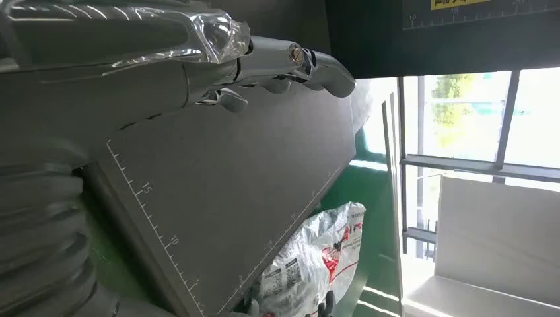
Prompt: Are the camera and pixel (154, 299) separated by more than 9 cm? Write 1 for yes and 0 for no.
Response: 1

